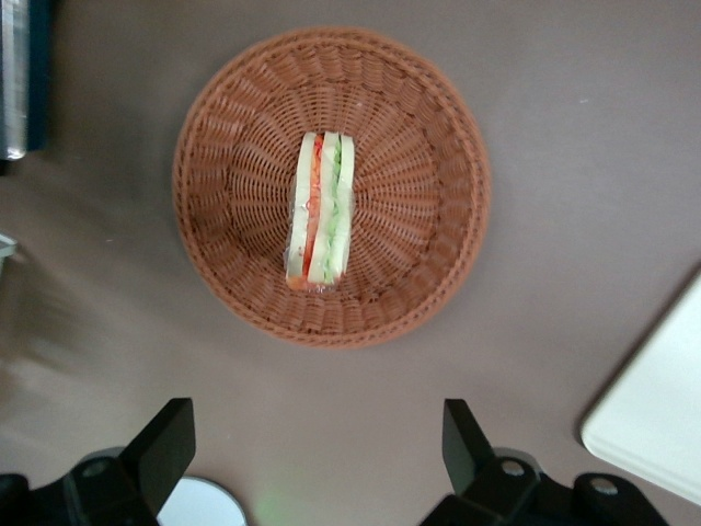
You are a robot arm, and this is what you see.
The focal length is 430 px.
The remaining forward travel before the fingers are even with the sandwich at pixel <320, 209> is 211 millimeters.
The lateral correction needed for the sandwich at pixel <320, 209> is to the left.
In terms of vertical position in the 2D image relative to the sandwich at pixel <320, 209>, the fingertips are further down.
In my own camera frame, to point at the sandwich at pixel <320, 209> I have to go up.
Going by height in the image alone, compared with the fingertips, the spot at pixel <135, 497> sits lower.
